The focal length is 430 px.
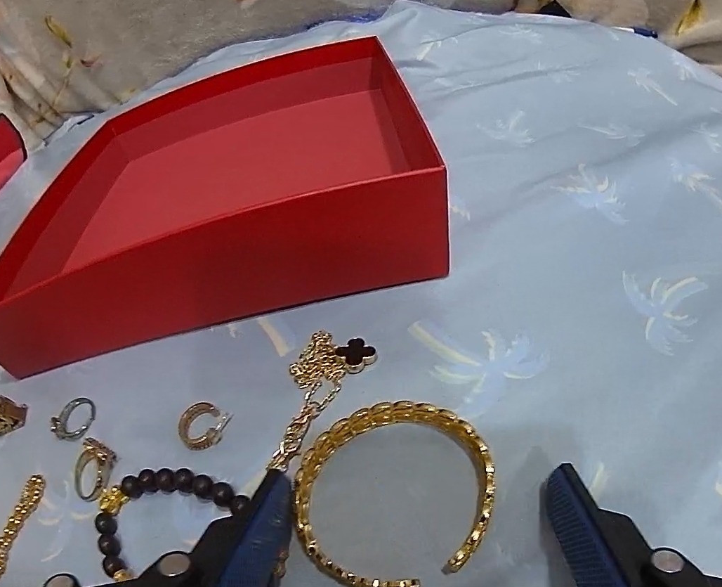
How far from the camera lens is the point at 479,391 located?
0.13m

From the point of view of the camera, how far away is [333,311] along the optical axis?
0.17 metres

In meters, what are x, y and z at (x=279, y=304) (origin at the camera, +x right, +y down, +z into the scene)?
(-0.033, 0.004, 0.173)

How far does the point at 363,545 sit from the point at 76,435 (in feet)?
0.43

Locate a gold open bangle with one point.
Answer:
(398,417)

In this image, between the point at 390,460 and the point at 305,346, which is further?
the point at 305,346

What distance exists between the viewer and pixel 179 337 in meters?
0.18

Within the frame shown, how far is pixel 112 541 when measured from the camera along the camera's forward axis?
0.11 meters

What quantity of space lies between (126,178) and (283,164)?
0.16 meters

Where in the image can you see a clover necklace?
[333, 364]

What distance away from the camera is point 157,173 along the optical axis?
30.8 cm

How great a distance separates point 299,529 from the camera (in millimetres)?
109

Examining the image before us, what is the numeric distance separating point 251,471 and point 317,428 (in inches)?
1.02

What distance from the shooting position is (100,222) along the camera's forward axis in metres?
0.28

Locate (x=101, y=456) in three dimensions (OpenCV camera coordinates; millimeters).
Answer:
(-102, 56, 138)

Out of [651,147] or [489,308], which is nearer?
[489,308]

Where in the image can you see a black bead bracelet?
(173,479)

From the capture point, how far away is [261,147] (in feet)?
0.96

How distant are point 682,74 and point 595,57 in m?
0.12
